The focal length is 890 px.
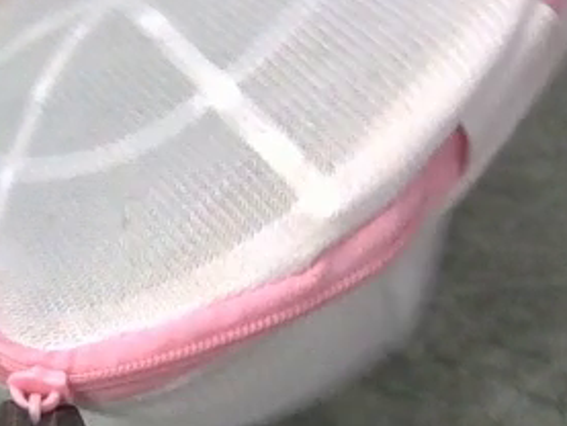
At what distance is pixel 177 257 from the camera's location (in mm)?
136

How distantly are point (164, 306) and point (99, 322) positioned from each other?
0.034ft

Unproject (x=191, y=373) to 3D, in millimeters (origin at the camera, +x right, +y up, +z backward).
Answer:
(-14, -24, -135)

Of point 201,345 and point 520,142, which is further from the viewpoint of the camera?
point 520,142

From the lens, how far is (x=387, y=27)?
15.0 centimetres

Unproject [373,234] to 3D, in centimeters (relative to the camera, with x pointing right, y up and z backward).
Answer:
(1.2, -0.3, -13.8)

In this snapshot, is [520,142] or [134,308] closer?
[134,308]

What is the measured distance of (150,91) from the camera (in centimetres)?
15.3

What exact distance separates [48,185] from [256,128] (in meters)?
0.04

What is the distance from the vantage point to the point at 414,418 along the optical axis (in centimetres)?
26.9

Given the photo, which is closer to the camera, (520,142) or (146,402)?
(146,402)

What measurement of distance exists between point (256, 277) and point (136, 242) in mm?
20

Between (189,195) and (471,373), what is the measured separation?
158 millimetres

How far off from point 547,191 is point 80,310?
0.642ft

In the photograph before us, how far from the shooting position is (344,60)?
148 millimetres

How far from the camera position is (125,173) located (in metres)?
0.15

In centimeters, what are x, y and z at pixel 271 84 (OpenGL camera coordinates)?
(-0.3, 2.0, -14.8)

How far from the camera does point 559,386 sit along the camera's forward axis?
0.886ft

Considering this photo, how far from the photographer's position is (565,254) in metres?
0.29

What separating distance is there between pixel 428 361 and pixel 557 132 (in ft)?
0.28

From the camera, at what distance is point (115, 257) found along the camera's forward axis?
0.451ft
